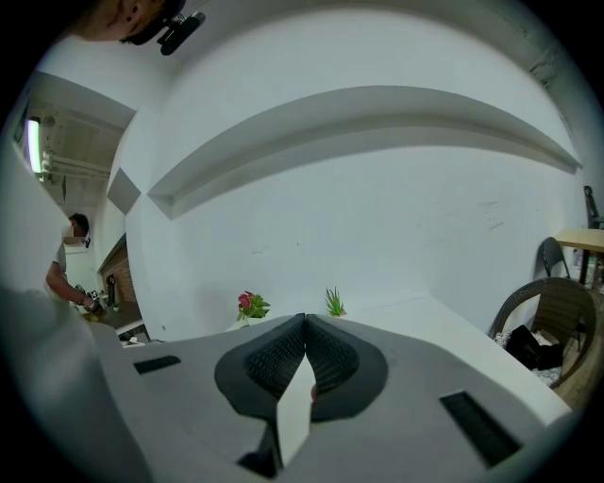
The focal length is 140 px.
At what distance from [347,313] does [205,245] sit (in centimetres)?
70.5

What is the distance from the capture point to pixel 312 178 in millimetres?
499

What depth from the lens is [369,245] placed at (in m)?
0.468

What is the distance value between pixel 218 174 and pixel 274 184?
1.032ft

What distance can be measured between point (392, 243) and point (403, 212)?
0.389ft

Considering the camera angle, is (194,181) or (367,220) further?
(194,181)

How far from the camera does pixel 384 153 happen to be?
440 millimetres

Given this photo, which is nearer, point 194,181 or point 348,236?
point 348,236

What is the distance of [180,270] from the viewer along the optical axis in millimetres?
672

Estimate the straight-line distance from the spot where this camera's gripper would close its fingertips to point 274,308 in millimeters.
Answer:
511

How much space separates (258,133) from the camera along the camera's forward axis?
1.501ft

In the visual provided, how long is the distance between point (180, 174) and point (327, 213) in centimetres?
73.0

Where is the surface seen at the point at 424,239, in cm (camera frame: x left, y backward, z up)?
(-43.0, -42.6, 1.3)

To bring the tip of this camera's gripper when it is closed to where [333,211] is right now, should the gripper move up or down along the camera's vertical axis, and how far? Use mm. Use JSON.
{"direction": "up", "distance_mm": 162}

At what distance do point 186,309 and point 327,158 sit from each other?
1105 millimetres

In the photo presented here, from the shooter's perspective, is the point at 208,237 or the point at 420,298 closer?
the point at 420,298

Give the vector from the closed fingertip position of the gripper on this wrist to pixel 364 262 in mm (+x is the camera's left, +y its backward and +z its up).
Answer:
(-216, -367, -17)

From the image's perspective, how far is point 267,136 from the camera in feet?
1.597

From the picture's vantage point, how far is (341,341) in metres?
0.068

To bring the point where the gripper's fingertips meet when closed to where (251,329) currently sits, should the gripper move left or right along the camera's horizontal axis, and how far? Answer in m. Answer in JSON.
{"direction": "left", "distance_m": 0.028}

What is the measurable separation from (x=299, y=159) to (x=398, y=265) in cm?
53.7

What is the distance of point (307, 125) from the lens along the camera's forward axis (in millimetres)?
469

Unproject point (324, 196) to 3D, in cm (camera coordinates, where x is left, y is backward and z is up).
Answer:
(-6.9, -49.3, 16.5)

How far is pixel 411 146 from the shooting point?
0.415 meters

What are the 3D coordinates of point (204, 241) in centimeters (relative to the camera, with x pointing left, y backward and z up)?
(49.3, -61.6, 0.4)
